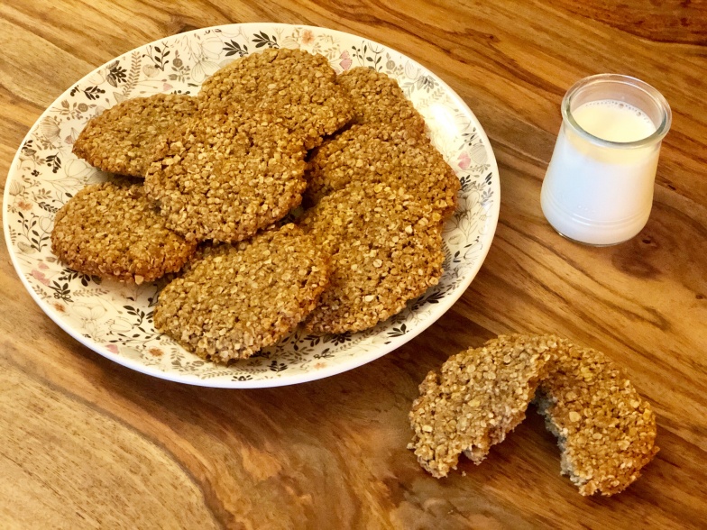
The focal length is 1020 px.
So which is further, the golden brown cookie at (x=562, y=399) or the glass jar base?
the glass jar base

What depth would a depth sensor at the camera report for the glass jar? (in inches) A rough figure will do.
21 inches

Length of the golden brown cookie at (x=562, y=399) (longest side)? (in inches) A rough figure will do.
5 inches

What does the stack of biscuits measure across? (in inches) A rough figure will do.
9 inches

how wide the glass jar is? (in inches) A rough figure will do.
2 inches

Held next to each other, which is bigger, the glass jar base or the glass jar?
the glass jar

